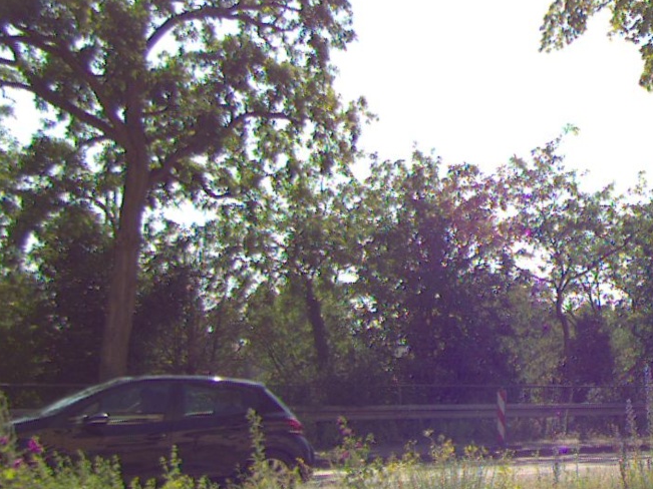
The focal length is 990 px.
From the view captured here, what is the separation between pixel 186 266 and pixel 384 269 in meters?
4.23

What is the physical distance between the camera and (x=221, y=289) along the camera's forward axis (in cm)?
2446

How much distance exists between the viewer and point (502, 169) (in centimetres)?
2502

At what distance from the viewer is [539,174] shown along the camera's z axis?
83.3ft

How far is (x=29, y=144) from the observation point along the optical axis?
20887mm

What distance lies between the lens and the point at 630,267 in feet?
89.8

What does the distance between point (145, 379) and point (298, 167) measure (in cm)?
580

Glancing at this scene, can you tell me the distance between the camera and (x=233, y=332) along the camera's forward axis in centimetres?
2384

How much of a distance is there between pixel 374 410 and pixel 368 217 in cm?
492

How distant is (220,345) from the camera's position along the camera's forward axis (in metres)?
24.1

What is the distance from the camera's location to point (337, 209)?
985 inches

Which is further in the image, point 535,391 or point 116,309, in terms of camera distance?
point 535,391

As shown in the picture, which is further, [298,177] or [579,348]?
[579,348]

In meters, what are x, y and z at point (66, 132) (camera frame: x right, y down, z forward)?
(-5.59, -2.30, 24.39)

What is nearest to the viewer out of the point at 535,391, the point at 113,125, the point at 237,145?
the point at 113,125

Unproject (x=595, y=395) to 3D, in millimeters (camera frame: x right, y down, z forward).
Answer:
(6790, 3641, 24346)

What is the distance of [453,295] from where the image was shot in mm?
22891

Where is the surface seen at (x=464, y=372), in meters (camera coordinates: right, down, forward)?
(3.54, 3.16, 25.40)

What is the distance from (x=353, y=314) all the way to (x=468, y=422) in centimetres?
411

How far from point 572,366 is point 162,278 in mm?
10766

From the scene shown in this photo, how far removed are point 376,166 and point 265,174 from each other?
316 cm

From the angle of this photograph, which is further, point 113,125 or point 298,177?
point 298,177

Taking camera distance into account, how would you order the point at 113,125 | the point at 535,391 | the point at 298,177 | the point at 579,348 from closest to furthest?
the point at 113,125 < the point at 298,177 < the point at 579,348 < the point at 535,391
